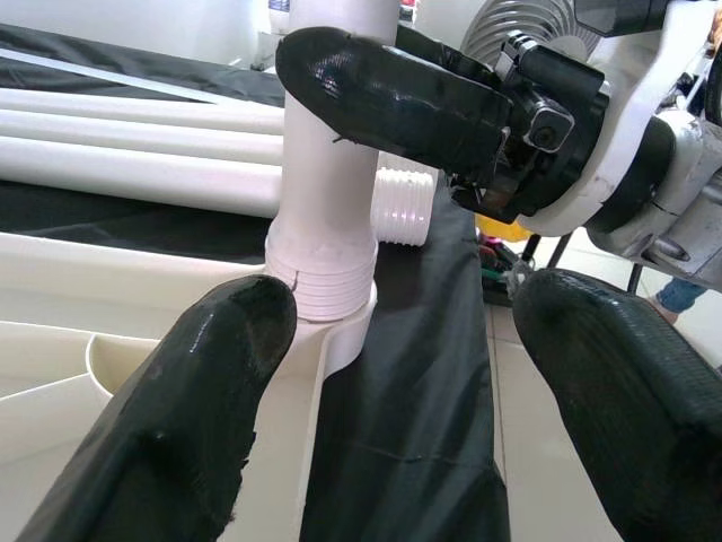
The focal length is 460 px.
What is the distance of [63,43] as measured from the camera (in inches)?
25.18

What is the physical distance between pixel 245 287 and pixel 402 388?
0.498 feet

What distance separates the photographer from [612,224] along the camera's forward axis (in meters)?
0.166

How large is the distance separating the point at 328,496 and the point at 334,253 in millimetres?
96

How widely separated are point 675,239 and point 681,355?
0.119 metres

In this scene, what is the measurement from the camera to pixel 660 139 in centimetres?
15.1

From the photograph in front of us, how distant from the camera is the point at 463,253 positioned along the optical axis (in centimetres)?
33.0

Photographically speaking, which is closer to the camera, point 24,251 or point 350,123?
point 350,123

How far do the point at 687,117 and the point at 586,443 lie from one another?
5.20 inches

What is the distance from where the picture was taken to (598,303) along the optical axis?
0.075 m

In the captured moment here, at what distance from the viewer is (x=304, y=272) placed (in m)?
0.195

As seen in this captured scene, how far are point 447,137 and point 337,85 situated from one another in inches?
1.34

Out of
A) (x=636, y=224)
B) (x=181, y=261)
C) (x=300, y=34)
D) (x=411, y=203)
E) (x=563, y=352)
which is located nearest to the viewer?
(x=563, y=352)

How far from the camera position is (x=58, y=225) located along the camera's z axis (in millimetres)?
290

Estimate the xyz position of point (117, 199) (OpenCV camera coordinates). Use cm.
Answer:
(-17.4, -4.9, 31.8)

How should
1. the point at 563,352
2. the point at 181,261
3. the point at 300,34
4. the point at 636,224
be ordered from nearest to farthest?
the point at 563,352 < the point at 300,34 < the point at 636,224 < the point at 181,261

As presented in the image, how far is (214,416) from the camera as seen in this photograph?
0.209 ft

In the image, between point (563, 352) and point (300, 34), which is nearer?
point (563, 352)

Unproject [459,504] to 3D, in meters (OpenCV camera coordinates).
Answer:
(0.038, 0.096, 0.187)

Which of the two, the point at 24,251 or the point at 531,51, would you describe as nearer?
the point at 531,51

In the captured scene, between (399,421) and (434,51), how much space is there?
0.153 meters

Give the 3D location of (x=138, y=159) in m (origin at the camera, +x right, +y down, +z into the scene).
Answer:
(-0.151, -0.072, 0.301)

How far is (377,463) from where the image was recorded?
7.55 inches
